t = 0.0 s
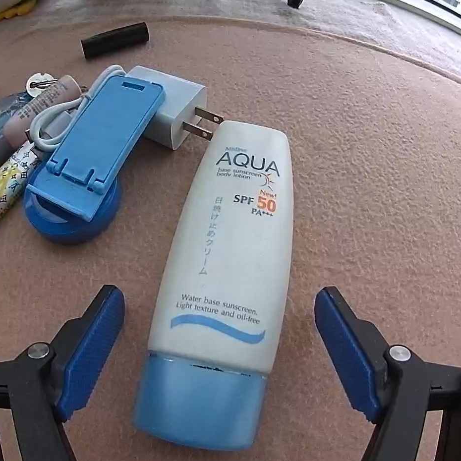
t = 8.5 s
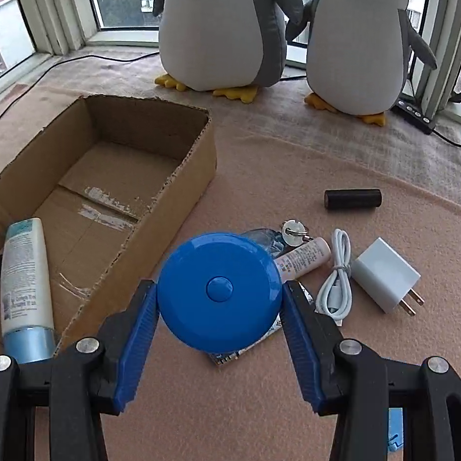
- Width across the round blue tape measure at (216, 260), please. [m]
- 0.048 m
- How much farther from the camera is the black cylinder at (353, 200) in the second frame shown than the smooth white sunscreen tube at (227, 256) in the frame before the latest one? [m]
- 0.141 m
